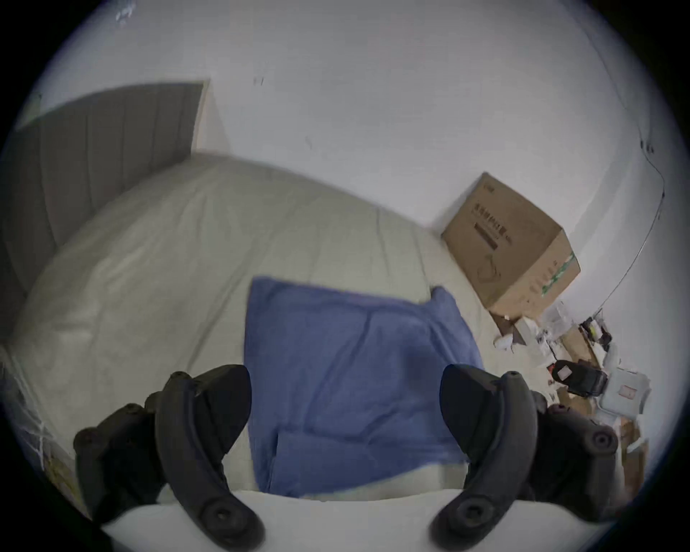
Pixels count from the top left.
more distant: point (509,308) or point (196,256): point (509,308)
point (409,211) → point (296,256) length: 83.3 cm
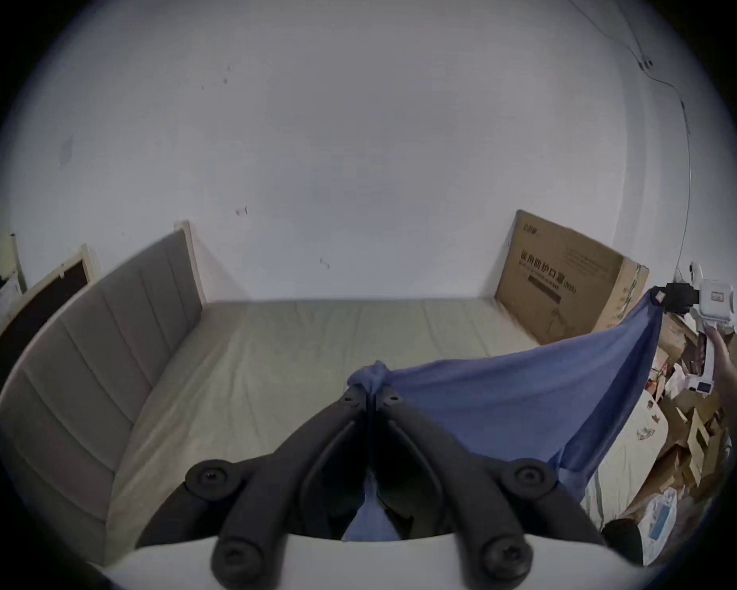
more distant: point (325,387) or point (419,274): point (419,274)
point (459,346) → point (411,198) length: 59.9 cm
